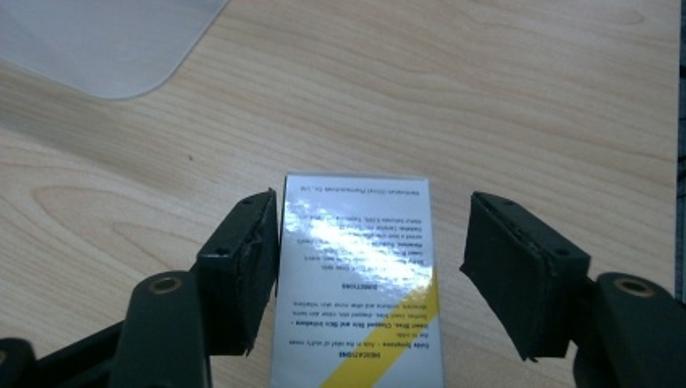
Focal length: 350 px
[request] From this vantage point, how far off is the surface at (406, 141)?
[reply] 16.7 cm
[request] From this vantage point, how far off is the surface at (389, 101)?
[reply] 17.5 cm
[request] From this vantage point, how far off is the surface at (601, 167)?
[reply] 16.8 cm
